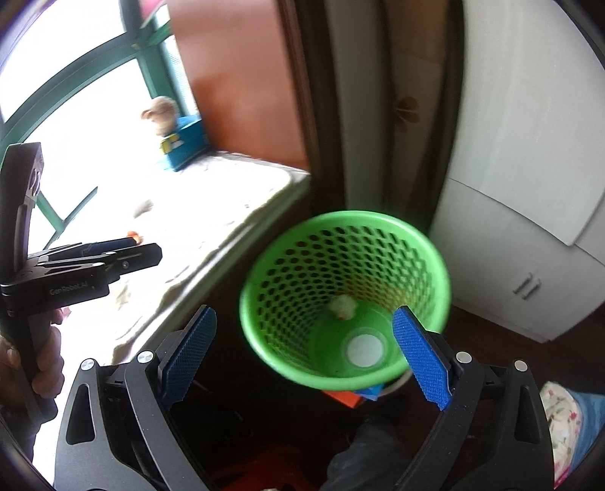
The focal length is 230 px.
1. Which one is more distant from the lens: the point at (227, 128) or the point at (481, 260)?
point at (481, 260)
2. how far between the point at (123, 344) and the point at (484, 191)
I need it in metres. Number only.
0.684
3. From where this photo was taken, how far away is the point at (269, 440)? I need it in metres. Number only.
0.550
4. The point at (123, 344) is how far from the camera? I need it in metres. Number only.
0.215
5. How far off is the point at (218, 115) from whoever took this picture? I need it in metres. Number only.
0.398
